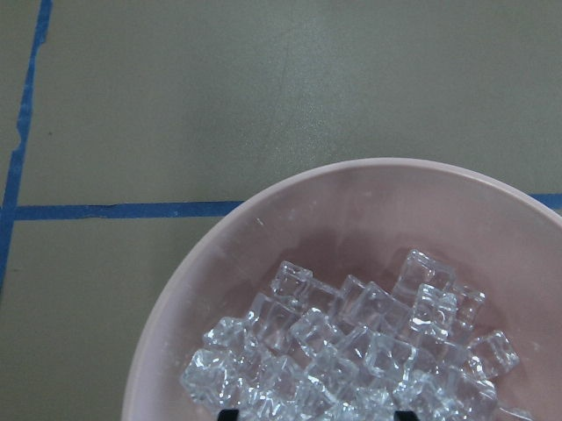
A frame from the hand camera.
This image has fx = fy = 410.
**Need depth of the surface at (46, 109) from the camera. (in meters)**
0.290 meters

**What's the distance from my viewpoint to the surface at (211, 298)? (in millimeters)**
190 millimeters

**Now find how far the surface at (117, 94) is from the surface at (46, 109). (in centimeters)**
5.2 centimeters

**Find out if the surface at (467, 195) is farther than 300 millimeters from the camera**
Nope

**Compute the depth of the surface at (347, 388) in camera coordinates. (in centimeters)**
18.8 centimeters

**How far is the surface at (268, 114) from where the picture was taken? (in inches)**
11.2 inches

